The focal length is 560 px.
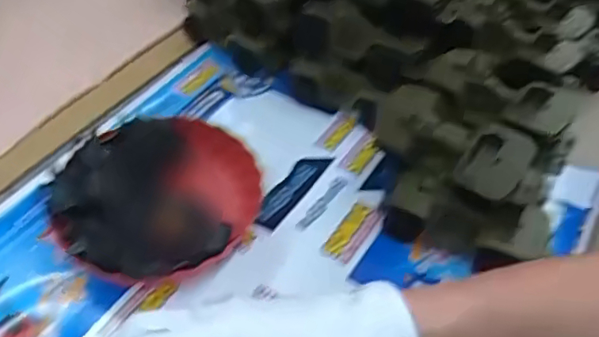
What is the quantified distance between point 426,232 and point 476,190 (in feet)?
0.275

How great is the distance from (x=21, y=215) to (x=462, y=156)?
0.494 meters

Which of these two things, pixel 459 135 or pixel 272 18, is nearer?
pixel 459 135

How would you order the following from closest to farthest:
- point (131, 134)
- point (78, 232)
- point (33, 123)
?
point (78, 232) → point (131, 134) → point (33, 123)

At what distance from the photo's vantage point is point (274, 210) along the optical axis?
684 mm

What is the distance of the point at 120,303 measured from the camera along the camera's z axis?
0.597m

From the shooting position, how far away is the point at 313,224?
2.248 feet

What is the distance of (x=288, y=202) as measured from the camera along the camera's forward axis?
696 mm

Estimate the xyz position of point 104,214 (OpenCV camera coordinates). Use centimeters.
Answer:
(-21.4, 5.1, 61.7)

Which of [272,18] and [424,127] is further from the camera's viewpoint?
[272,18]

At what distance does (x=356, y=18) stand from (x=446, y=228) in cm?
29.1

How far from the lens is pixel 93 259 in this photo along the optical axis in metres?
0.594

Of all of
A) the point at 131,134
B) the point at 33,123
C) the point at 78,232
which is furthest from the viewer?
the point at 33,123

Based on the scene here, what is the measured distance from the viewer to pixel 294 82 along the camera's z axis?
80.9 centimetres

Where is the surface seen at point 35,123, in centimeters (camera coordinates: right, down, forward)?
(-35.5, -6.0, 75.3)

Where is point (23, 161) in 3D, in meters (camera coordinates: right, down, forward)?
(-0.347, -0.008, 0.704)

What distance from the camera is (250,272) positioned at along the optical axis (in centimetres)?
63.1

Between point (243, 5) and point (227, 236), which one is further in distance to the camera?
point (243, 5)

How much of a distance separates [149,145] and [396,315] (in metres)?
0.465

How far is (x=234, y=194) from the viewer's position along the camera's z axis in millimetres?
665

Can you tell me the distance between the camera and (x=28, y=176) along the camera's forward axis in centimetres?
67.3

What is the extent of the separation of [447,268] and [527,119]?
7.51 inches

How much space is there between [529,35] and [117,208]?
1.815 ft
